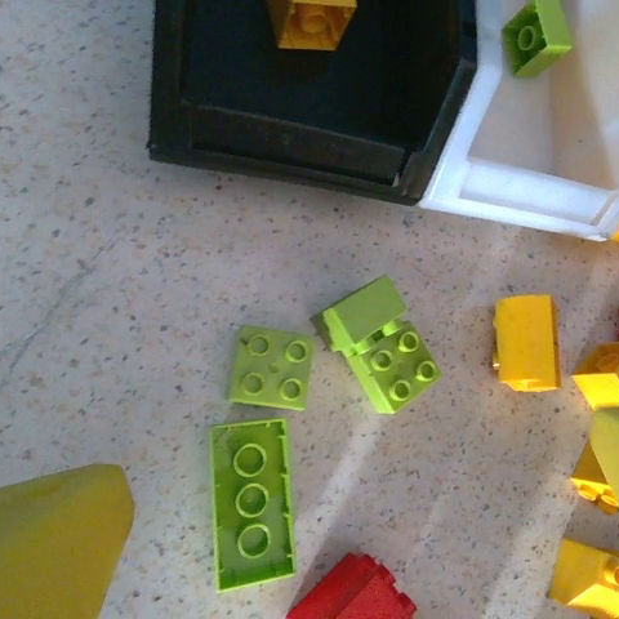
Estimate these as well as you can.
Q1. Moving your eyes upward from the bottom of the picture, which do you hit first: the square four-stud green brick at (x=272, y=368) or the long three-stud lime green brick at (x=250, y=503)?
A1. the long three-stud lime green brick

Q2. When laying out callouts, which side of the long three-stud lime green brick at (x=250, y=503), right or left, is farther from the gripper?
A2. left

